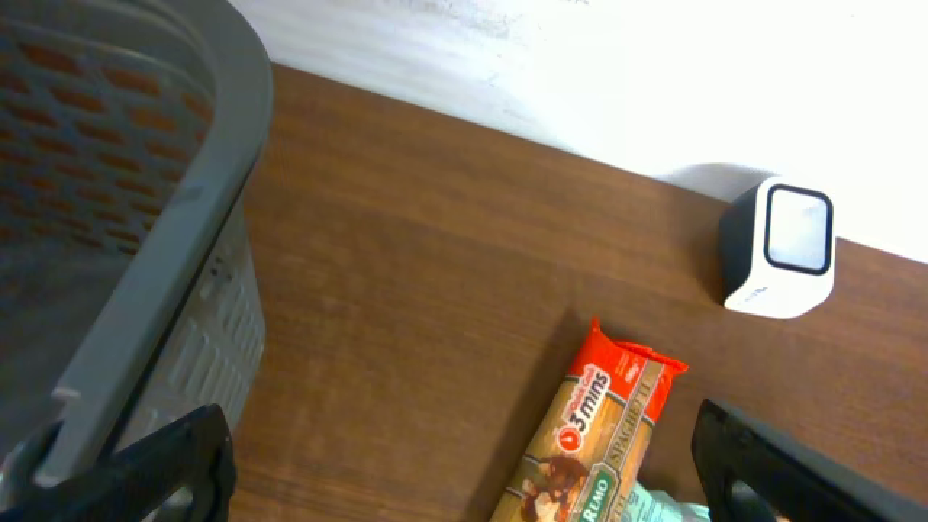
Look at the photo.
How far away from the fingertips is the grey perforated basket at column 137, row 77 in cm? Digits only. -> 23.2
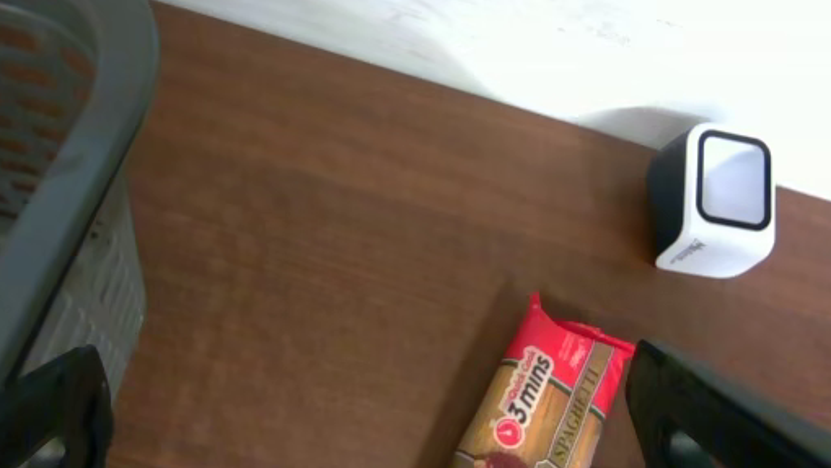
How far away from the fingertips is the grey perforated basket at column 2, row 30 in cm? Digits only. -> 23.4
